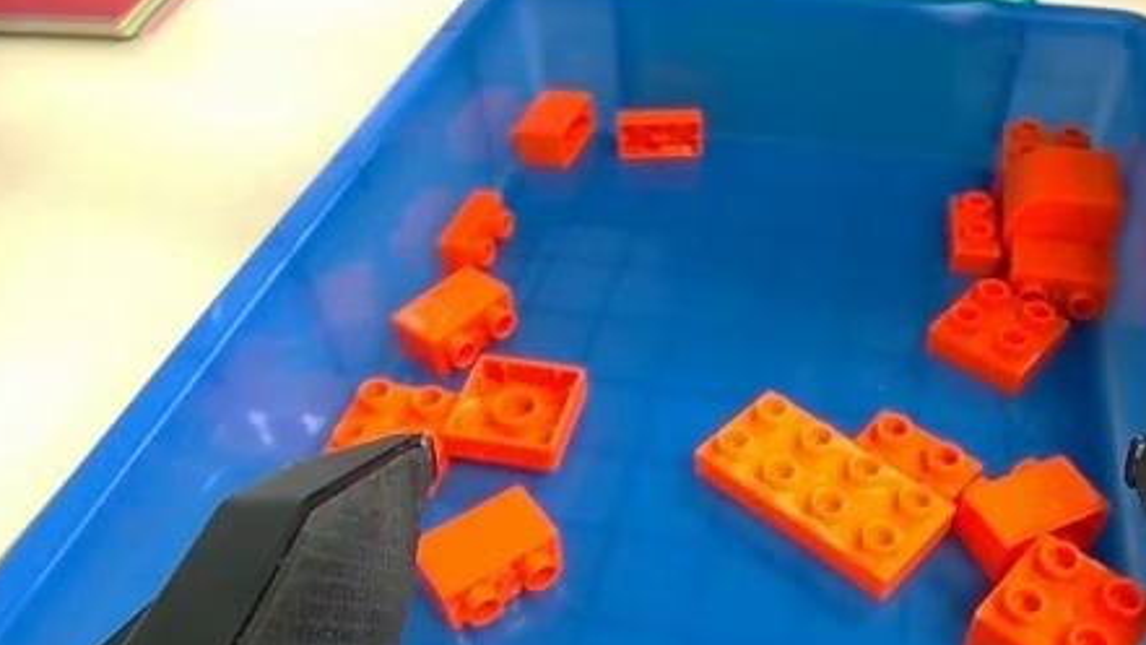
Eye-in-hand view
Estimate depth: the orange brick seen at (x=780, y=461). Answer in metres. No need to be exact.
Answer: 0.26 m
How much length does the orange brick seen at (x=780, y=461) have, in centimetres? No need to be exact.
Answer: 6 cm
